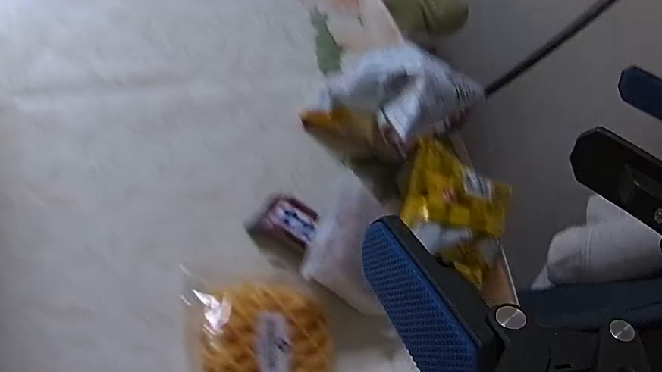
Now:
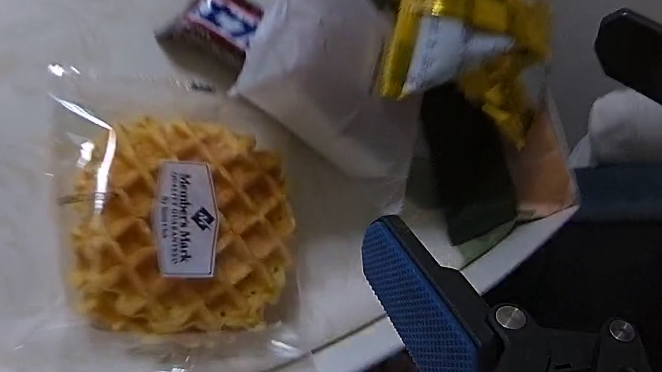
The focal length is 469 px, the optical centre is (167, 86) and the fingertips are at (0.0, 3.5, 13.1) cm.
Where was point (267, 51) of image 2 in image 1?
[324, 250]
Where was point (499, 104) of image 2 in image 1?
[465, 263]
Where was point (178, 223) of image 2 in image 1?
[268, 347]
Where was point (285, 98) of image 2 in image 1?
[333, 277]
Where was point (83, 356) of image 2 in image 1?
out of view
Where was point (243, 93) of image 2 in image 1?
[310, 275]
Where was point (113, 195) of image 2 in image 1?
[231, 332]
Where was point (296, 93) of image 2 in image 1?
[340, 274]
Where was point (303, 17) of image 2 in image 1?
[345, 227]
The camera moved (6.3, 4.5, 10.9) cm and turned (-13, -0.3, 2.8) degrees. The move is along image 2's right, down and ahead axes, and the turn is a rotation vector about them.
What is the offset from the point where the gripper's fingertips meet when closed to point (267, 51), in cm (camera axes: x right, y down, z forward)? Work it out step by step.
Same point in image 1: (324, 250)
Lens distortion: too large to triangulate
Depth ≈ 16.9 cm
Right of the camera = (x - centre x) · depth / focal length = (267 - 167) · 16.9 / 469 = 3.6 cm
Down from the camera = (y - centre y) · depth / focal length = (51 - 86) · 16.9 / 469 = -1.3 cm
Offset = (right, down, depth) - fingertips = (3.6, -1.3, 16.9) - (0.0, 3.5, 13.1) = (3.6, -4.8, 3.8) cm
Between the fingers? no
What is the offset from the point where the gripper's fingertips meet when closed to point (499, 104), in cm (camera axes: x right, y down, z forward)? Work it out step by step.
Same point in image 1: (465, 263)
Lens distortion: too large to triangulate
Depth ≈ 17.8 cm
Right of the camera ≈ 15.4 cm
Down from the camera ≈ 0.9 cm
Offset = (right, down, depth) - fingertips = (15.4, 0.9, 17.8) - (0.0, 3.5, 13.1) = (15.4, -2.6, 4.7) cm
Between the fingers? no
